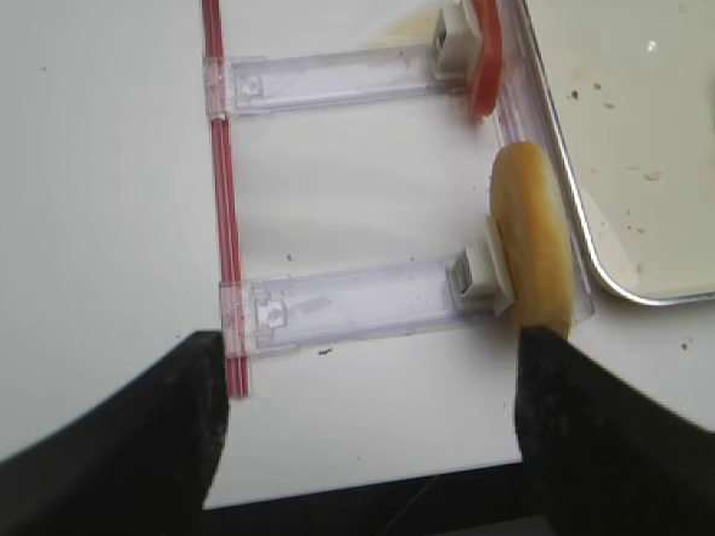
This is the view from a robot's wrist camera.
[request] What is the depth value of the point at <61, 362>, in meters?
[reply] 0.307 m
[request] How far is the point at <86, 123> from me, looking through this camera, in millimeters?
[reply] 342 mm
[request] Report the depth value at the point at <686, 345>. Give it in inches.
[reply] 12.2 in
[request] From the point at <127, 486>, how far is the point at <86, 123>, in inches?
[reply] 12.3 in
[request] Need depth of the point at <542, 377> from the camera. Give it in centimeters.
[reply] 10.4 cm
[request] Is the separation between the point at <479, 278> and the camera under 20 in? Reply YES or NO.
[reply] YES
